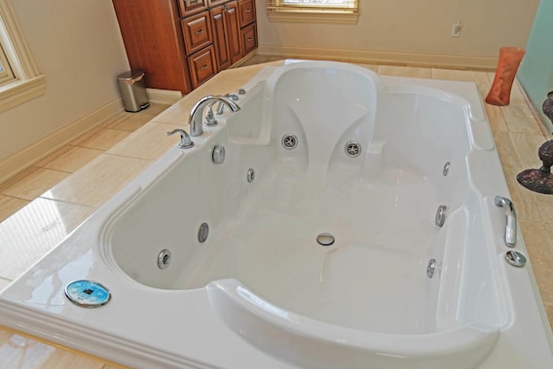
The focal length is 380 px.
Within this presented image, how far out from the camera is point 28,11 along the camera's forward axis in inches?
95.6

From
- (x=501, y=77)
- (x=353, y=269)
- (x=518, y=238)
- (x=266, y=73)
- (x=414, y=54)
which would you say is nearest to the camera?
(x=518, y=238)

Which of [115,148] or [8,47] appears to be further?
[8,47]

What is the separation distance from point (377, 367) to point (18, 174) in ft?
8.45

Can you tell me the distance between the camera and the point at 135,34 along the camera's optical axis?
3.08 meters

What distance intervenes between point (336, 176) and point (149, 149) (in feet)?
3.24

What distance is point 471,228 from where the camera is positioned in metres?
1.17

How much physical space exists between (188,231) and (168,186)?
0.25m

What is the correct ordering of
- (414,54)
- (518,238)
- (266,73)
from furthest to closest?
(414,54)
(266,73)
(518,238)

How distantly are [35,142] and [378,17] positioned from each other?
3.26 m

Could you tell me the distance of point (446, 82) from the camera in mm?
2007

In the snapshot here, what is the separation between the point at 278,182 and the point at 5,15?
1.89 meters

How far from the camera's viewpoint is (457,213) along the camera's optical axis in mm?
1357

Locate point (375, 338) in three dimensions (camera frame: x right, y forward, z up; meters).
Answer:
(0.19, 0.73, -0.30)

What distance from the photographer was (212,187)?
5.37 ft

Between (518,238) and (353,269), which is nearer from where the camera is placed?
(518,238)

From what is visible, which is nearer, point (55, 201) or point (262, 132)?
point (55, 201)

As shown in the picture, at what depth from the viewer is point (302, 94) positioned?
2126 millimetres

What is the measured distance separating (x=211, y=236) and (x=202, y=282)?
0.81 feet

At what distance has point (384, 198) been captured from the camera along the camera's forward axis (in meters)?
1.91

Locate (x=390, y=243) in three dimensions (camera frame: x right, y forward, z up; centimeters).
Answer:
(50, 165, -26)

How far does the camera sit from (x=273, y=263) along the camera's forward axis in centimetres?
158

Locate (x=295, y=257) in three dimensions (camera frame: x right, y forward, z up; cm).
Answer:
(8, 161, -31)
